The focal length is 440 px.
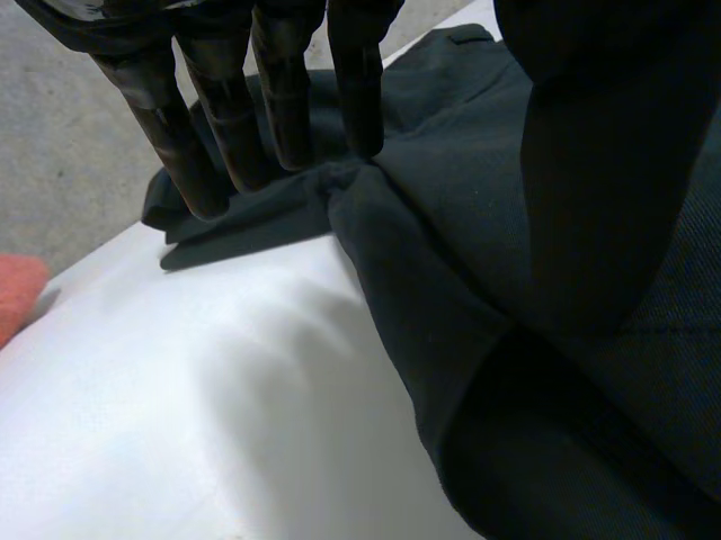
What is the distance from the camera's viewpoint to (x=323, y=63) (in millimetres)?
729

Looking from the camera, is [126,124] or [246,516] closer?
[246,516]

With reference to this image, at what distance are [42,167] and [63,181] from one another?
27 mm

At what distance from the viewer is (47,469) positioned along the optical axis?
0.701 ft

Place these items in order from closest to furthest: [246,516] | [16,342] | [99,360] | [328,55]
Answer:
[246,516], [99,360], [16,342], [328,55]

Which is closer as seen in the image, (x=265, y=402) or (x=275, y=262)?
(x=265, y=402)

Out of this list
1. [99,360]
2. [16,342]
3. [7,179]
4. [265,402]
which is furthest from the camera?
[7,179]

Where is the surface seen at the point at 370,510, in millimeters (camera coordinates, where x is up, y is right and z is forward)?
(-71, 3, 132)

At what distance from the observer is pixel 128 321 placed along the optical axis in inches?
12.53

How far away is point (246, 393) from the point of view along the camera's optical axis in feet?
0.640

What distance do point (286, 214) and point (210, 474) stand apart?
0.195m

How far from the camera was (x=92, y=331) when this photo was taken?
1.098 feet

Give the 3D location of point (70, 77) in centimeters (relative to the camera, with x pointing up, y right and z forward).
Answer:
(24.4, -36.1, 54.2)

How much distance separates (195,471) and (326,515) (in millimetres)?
65

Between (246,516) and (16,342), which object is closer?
(246,516)

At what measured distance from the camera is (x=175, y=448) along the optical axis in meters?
0.187

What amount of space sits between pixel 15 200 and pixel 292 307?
0.503 metres

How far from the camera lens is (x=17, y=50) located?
50.9cm

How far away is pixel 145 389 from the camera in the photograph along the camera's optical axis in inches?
9.22

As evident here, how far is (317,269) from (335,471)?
13.1cm

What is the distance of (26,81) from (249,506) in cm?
60.1

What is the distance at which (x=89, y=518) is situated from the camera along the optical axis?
0.574 ft

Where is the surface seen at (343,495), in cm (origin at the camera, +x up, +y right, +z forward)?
(-7.0, -0.6, 13.9)
